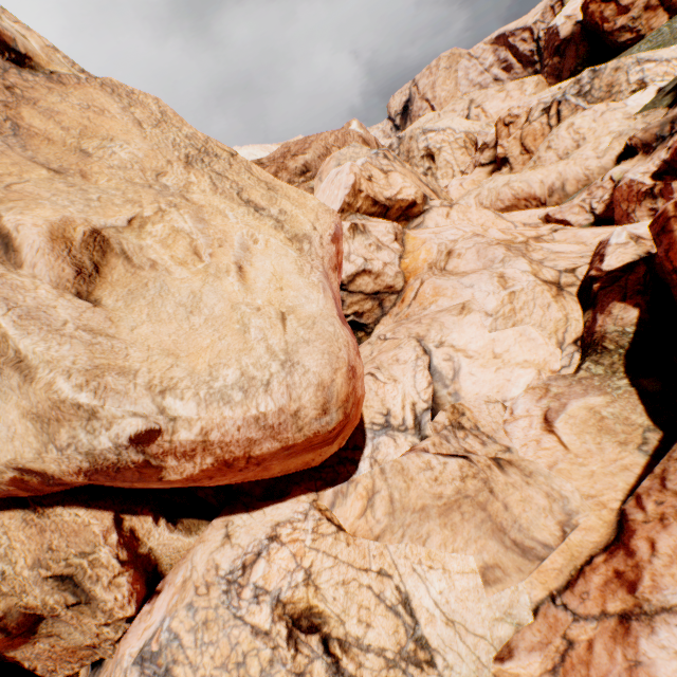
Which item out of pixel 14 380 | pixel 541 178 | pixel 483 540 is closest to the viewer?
pixel 14 380

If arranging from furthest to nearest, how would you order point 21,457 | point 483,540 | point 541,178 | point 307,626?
1. point 541,178
2. point 483,540
3. point 307,626
4. point 21,457

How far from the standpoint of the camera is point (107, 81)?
11930mm

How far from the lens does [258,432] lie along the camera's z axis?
4625 millimetres

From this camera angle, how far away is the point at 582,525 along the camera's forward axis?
7.33 m

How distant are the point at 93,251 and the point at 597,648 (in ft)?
35.7

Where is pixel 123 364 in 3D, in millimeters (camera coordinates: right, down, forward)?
(-2787, 336, 4383)

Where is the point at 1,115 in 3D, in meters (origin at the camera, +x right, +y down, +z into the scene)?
(-8.62, -5.69, 8.66)

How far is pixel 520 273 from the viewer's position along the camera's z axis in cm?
1127

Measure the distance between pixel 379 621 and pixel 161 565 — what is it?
5.03 m

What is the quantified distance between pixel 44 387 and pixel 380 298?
40.2ft

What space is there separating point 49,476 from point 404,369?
817 cm

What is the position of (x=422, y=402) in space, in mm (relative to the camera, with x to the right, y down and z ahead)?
(2449, 1864, 9859)

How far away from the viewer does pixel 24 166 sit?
7133 millimetres

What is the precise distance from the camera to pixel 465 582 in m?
7.29

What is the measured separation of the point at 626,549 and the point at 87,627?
1063cm

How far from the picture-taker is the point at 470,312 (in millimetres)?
11039

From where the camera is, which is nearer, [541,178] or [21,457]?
[21,457]

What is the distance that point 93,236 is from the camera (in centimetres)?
564

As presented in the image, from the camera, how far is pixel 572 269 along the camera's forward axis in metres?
11.5

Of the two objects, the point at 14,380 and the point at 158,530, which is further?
the point at 158,530

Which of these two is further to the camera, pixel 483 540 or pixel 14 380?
pixel 483 540

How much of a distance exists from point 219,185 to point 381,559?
10277mm
